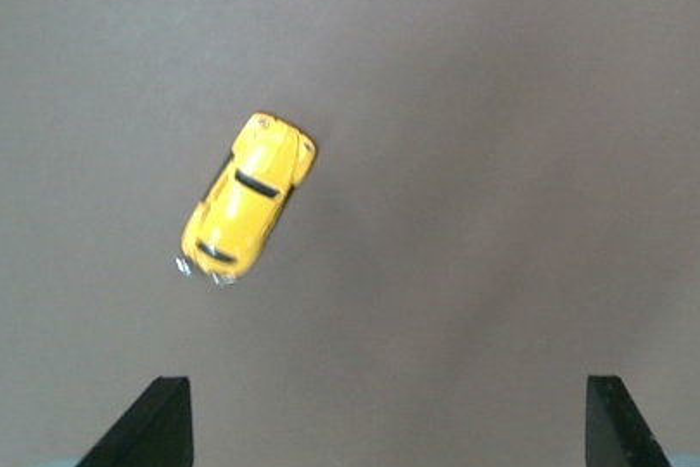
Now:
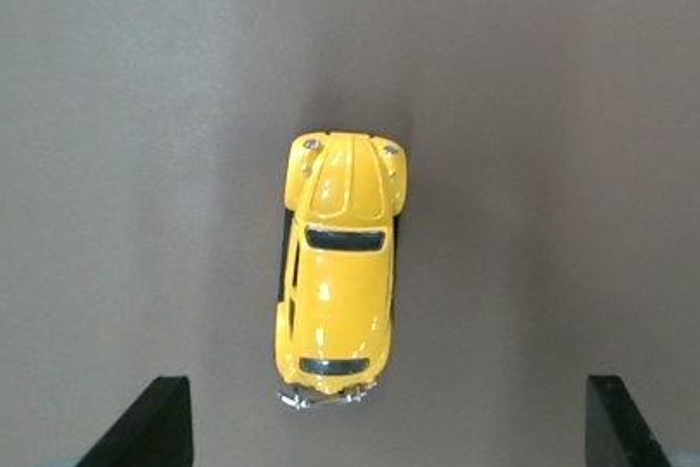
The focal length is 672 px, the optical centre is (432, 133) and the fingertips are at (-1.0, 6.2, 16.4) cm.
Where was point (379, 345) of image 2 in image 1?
[247, 253]
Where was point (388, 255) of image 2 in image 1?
[277, 206]
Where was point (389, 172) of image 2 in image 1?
[300, 160]
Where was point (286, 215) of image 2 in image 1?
[229, 155]
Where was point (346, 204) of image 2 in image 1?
[267, 167]
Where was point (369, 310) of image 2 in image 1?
[250, 231]
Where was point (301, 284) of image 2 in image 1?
[219, 199]
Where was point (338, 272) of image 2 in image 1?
[243, 202]
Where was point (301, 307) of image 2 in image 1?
[213, 211]
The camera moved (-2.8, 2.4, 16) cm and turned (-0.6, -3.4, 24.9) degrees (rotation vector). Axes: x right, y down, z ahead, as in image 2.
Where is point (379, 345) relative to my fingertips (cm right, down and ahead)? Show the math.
Same point in image 1: (247, 253)
Lens distortion: small
With the camera's turn undone = (247, 253) rotated by (0.6, 3.4, -24.9) degrees = (353, 302)
Shift in y = 302 - 345 = -43 px
Pixels from centre = 302 - 133 = 169 px
Depth = (focal length × move down - pixels from centre × move ahead) / shift = (672 × 2.4 - 169 × 16) / (-43) = (1612.8 - 2704) / (-43) = -1091.2 / (-43) = 25.4 cm
Right of the camera = (x - centre x) × depth / focal length = (379 - 432) × 25.4 / 672 = -2.0 cm
Down from the camera = (y - centre y) × depth / focal length = (345 - 133) × 25.4 / 672 = 8.0 cm
Offset = (right, down, depth) - fingertips = (-2.0, 8.0, 25.4) - (-1.0, 6.2, 16.4) = (-1.0, 1.8, 9.0) cm
Would the fingertips close on that exact spot? no
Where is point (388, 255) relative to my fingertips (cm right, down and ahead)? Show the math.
Same point in image 1: (277, 206)
Lens distortion: small
With the camera's turn undone = (277, 206) rotated by (0.6, 3.4, -24.9) degrees = (360, 248)
Shift in x = 360 - 388 = -28 px
Pixels from centre = 360 - 432 = -72 px
Depth = (focal length × move right - pixels from centre × move ahead) / shift = (672 × (-2.8) - (-72) × 16) / (-28) = (-1881.6 - (-1152)) / (-28) = -729.6 / (-28) = 26.1 cm
Right of the camera = (x - centre x) × depth / focal length = (388 - 432) × 26.1 / 672 = -1.7 cm
Down from the camera = (y - centre y) × depth / focal length = (255 - 133) × 26.1 / 672 = 4.7 cm
Offset = (right, down, depth) - fingertips = (-1.7, 4.7, 26.1) - (-1.0, 6.2, 16.4) = (-0.7, -1.5, 9.7) cm
Would the fingertips close on that exact spot? no
